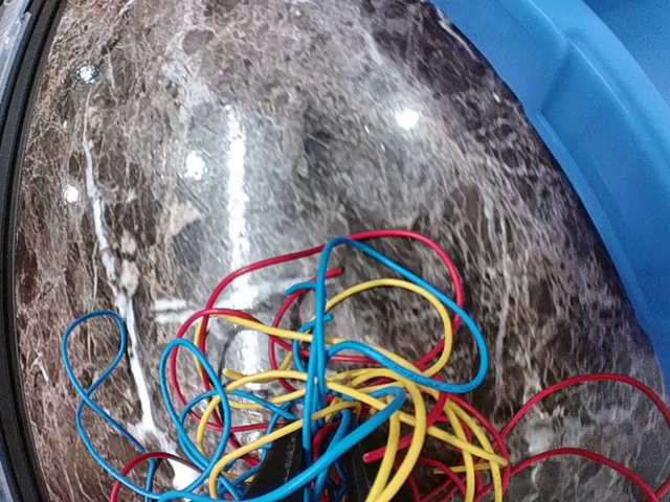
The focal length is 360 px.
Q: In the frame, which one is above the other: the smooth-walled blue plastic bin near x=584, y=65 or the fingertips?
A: the smooth-walled blue plastic bin near x=584, y=65
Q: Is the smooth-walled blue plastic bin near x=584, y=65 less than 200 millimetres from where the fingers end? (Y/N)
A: Y
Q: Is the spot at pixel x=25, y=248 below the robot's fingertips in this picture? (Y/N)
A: N
